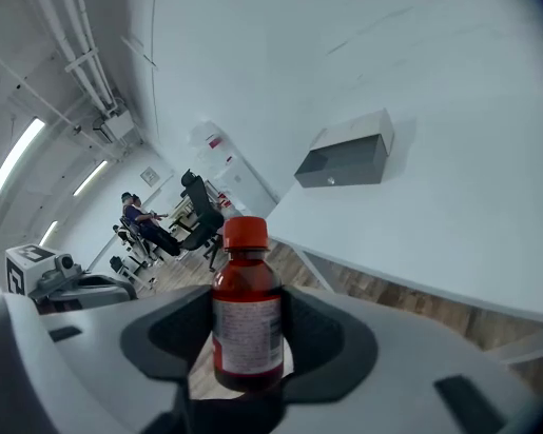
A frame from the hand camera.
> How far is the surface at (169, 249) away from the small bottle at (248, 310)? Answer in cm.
That's roughly 285.8cm.
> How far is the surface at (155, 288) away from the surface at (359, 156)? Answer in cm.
That's roughly 343.5cm.
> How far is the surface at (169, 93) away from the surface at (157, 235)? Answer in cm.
That's roughly 207.5cm.
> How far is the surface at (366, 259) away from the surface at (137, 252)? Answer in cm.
That's roughly 458.6cm.
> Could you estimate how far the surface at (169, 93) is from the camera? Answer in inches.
I'd say 44.0in.
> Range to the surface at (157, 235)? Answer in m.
About 2.172m from the camera.
